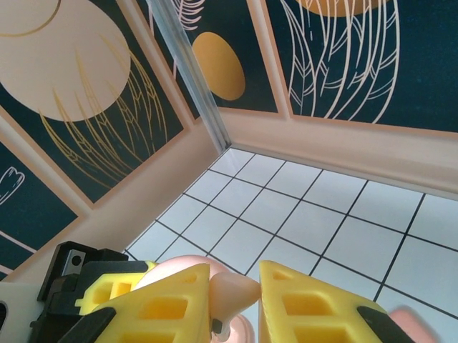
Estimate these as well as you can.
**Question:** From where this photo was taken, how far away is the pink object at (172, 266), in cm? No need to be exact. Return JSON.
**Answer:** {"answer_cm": 11}

